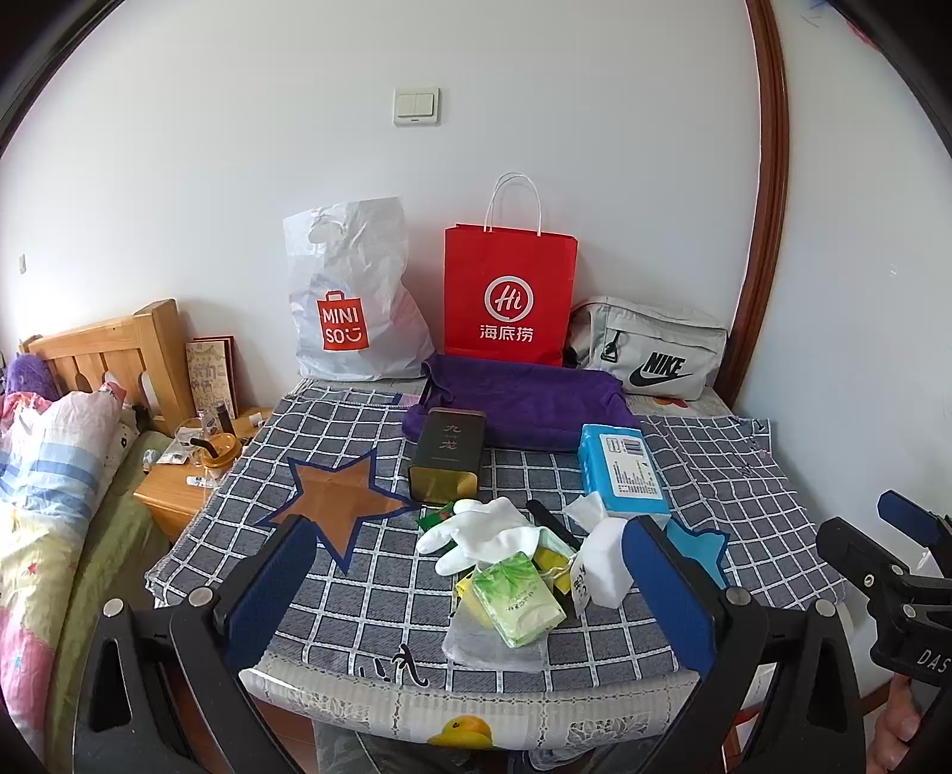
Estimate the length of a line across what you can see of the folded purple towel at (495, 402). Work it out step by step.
Physical span ≈ 34.9 cm
Endpoints: (420, 397), (631, 413)
Span in pixels = √((631 − 420)² + (413 − 397)²) = 212 px
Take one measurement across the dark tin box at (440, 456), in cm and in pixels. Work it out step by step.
Physical span ≈ 7.8 cm
Endpoints: (412, 454), (481, 461)
Span in pixels = √((481 − 412)² + (461 − 454)²) = 69 px
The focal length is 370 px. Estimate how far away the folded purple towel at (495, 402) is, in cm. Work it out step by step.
Distance from the camera = focal length × physical span ÷ span in pixels = 370 × 34.9 ÷ 212 = 60.9 cm
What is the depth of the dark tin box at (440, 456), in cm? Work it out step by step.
Distance from the camera = focal length × physical span ÷ span in pixels = 370 × 7.8 ÷ 69 = 41.8 cm
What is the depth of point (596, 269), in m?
0.693
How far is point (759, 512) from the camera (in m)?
0.412
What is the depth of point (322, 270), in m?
0.508
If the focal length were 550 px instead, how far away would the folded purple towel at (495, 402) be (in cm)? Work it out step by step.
Distance from the camera = focal length × physical span ÷ span in pixels = 550 × 34.9 ÷ 212 = 90.5 cm
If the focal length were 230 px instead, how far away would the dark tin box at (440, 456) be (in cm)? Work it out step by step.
Distance from the camera = focal length × physical span ÷ span in pixels = 230 × 7.8 ÷ 69 = 26.0 cm
